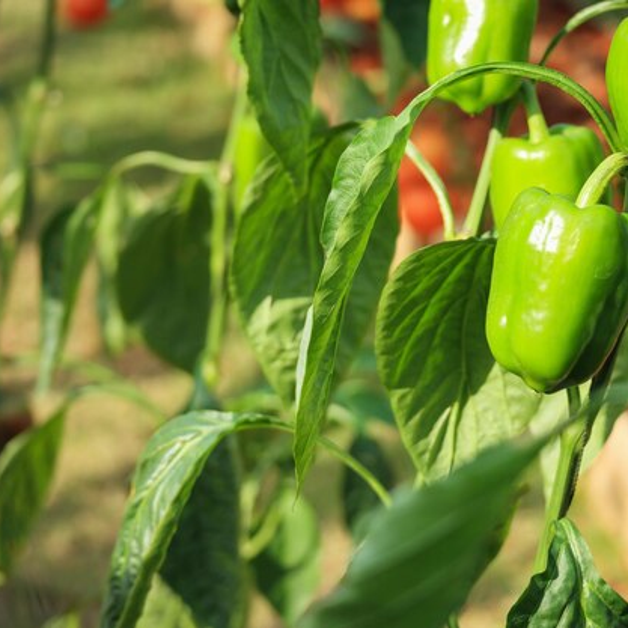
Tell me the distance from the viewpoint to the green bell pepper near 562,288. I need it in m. The depth is 0.984 metres.
